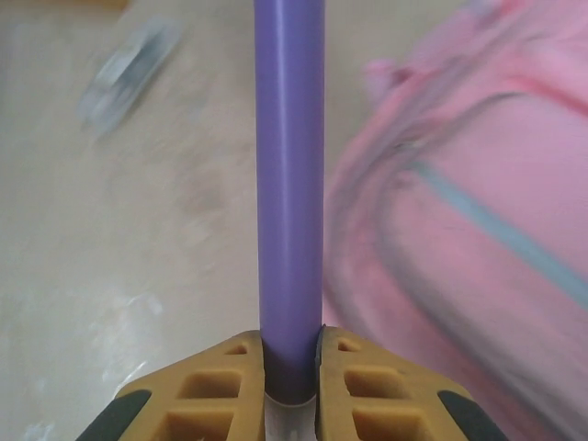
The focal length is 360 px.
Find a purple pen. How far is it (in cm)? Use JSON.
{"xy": [289, 184], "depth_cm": 8.3}
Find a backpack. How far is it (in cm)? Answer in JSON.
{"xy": [478, 230], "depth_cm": 18.4}
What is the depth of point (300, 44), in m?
0.079
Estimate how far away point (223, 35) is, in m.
0.374
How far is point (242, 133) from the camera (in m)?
0.318
